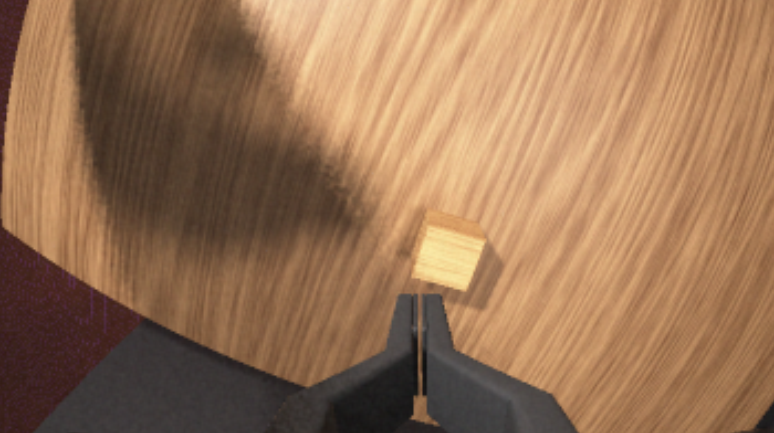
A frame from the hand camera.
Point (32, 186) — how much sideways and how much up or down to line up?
Left 0.344 meters, then up 0.008 meters.
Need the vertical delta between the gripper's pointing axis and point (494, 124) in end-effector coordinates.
Up 0.047 meters.
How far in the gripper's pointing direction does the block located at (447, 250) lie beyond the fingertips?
About 0.115 meters.
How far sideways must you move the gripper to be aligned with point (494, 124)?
Right 0.047 meters.
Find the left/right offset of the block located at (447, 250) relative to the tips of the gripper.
Right 0.017 meters.
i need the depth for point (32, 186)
About 0.262 meters.
